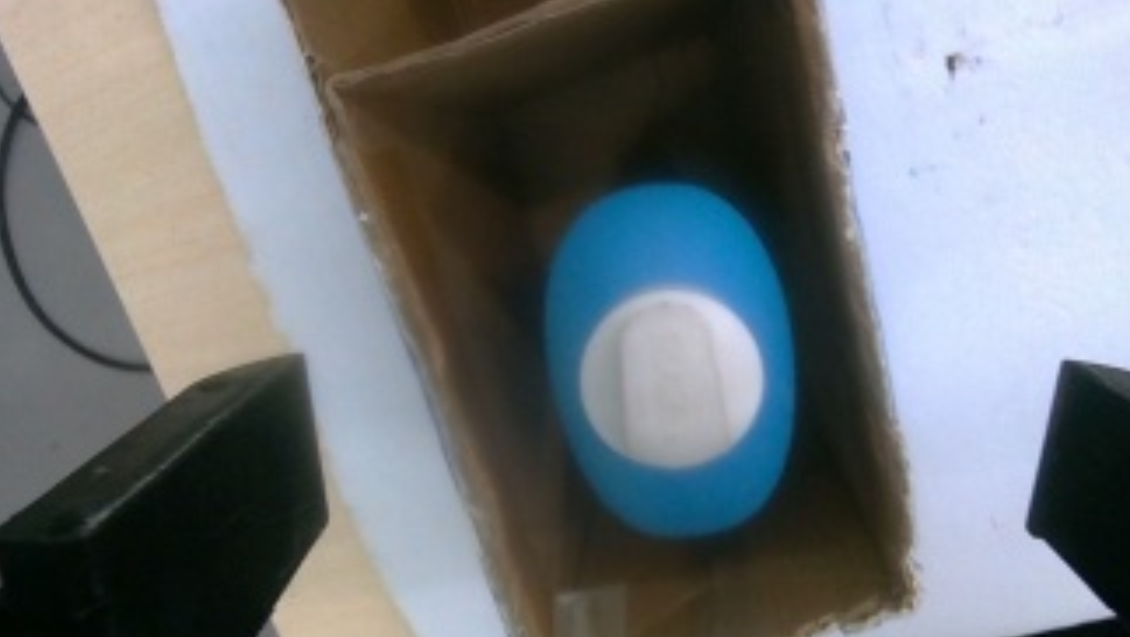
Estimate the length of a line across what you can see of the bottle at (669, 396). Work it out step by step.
True size ≈ 7.7 cm
Opposite edges: (669, 183), (669, 537)
Apparent size = 537 - 183 = 354 px
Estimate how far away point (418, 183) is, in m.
0.187
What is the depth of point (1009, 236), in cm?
30.6
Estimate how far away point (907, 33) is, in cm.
29.1
